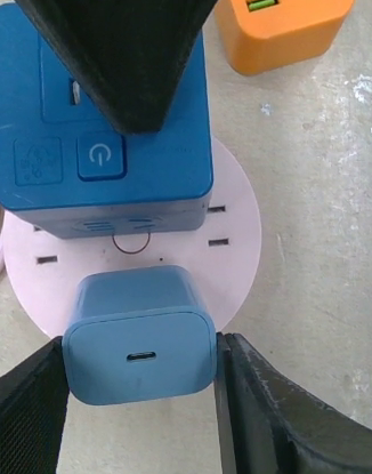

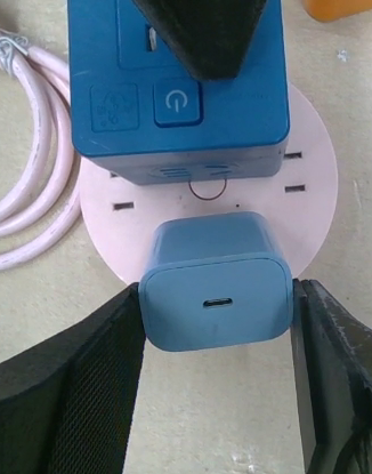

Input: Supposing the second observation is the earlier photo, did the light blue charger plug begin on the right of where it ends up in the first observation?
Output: yes
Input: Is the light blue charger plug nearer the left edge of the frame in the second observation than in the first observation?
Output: no
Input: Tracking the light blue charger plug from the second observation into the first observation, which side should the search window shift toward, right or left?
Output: left
